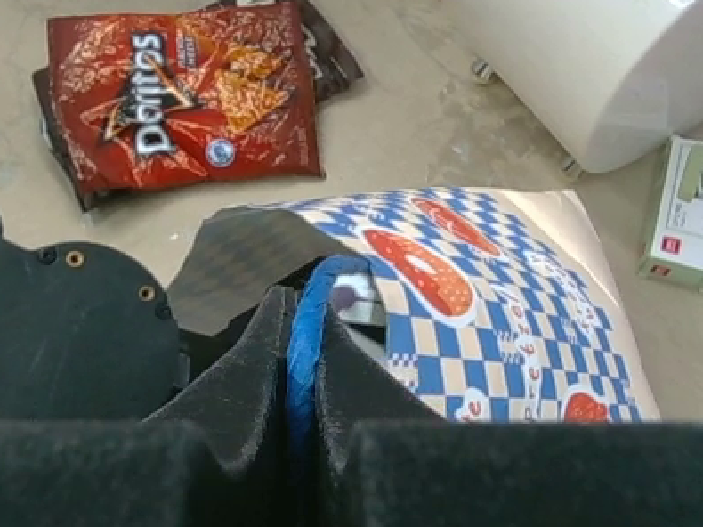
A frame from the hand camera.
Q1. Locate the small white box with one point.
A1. (696, 207)

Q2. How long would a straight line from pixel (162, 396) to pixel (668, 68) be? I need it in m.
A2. 0.403 m

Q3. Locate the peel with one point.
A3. This photo doesn't show any peel.

